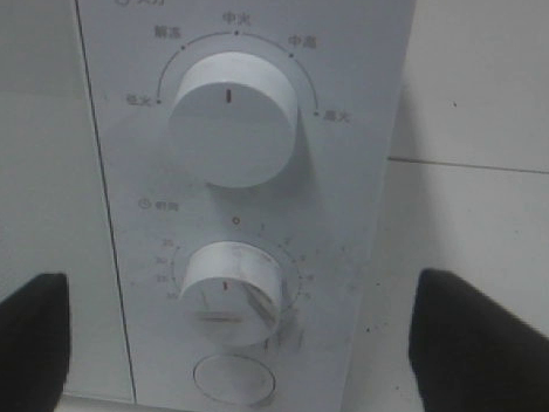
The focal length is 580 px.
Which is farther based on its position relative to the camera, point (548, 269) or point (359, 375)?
point (548, 269)

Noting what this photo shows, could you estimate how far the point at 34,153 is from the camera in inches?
7.63

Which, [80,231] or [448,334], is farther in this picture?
[80,231]

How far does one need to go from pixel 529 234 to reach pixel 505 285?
2.38 inches

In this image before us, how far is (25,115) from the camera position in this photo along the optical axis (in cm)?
18.4

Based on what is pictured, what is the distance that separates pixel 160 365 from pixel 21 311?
171mm

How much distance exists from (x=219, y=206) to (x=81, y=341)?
10.3cm

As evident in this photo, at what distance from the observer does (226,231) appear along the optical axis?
0.677 ft

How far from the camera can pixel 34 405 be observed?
101 mm

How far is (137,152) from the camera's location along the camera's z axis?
18.9 centimetres

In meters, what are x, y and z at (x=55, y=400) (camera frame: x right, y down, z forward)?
(-0.042, 0.037, 0.113)

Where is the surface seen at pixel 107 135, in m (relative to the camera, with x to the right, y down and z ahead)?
(-0.054, -0.023, 0.186)

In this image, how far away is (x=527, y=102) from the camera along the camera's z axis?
573 mm

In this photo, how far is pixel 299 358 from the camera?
247 millimetres

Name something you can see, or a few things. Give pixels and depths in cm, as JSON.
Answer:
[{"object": "timer knob", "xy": [233, 296], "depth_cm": 20.3}, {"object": "round button", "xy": [233, 378], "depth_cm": 25.9}]

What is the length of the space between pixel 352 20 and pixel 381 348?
0.742ft

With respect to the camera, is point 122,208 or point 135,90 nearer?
point 135,90

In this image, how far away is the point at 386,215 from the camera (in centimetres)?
42.9
